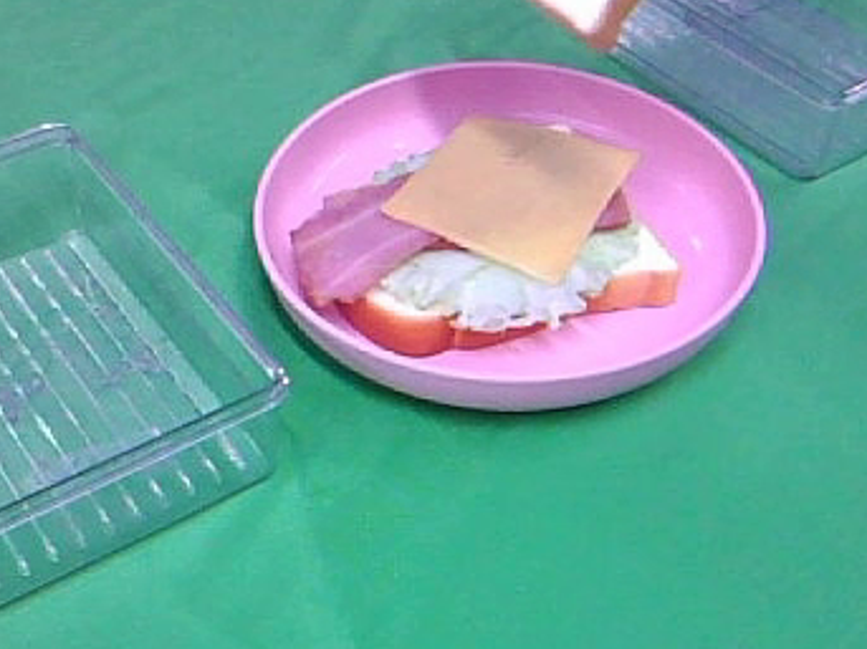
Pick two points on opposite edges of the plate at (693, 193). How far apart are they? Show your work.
Actual span ≈ 20.7 cm
Edges: (256, 236), (764, 236)
Span in the image = 764 − 256 = 508 px
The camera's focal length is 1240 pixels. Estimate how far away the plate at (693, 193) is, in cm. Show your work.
Distance from the camera = focal length × actual span ÷ span in the image = 1240 × 20.7 ÷ 508 = 50.5 cm
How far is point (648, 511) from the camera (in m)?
0.454
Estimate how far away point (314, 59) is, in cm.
65.3
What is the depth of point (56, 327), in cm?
52.2
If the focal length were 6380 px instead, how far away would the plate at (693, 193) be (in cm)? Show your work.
Distance from the camera = focal length × actual span ÷ span in the image = 6380 × 20.7 ÷ 508 = 260.0 cm
